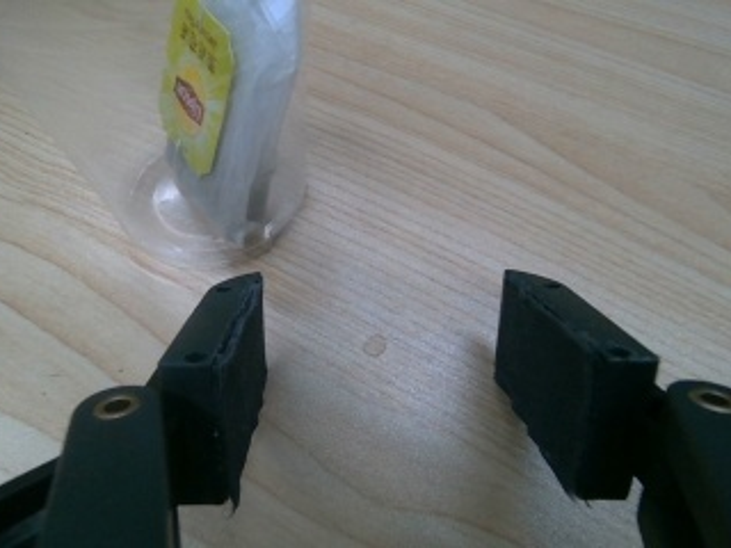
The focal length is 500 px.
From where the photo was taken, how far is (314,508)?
0.094 m

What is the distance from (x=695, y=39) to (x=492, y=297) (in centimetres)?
13.3

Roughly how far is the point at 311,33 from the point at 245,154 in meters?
0.090

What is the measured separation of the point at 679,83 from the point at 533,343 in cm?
13.2

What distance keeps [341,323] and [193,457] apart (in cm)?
5.4

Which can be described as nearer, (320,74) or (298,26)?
(298,26)

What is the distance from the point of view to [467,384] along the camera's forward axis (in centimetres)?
10.8

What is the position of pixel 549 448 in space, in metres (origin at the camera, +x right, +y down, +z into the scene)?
(0.028, 0.027, 0.077)

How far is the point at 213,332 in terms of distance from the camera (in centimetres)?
7.1

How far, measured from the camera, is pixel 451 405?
106 mm

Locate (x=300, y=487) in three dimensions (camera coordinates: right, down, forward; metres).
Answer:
(-0.013, 0.041, 0.095)

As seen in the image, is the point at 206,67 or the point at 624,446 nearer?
the point at 624,446

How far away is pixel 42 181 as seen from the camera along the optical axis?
0.133 metres

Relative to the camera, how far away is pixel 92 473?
0.050 meters

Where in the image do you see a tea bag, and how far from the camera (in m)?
[218, 103], 0.101 m

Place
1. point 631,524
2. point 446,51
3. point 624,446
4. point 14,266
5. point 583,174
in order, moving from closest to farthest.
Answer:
point 624,446 → point 631,524 → point 14,266 → point 583,174 → point 446,51

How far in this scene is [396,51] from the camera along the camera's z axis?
0.167 meters

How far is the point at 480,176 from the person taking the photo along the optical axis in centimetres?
13.9
